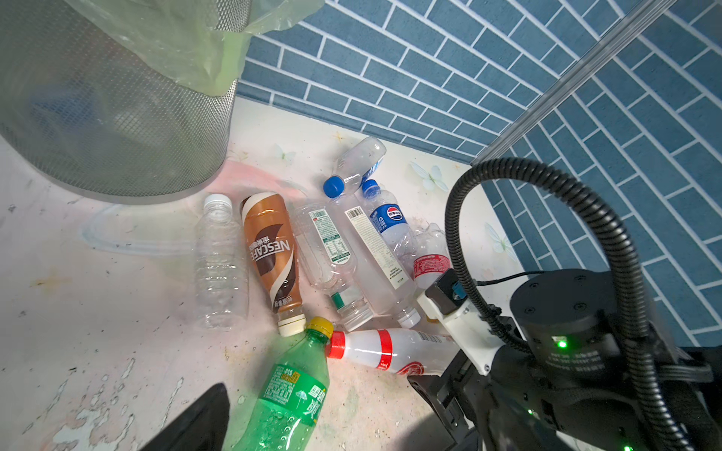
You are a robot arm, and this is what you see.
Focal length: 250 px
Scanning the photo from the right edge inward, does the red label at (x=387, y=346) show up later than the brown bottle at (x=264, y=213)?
no

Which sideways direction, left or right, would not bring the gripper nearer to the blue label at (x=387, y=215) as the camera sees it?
left

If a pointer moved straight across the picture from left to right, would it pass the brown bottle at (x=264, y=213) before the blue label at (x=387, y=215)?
yes

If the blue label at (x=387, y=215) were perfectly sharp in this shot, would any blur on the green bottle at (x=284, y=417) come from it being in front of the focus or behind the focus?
in front of the focus

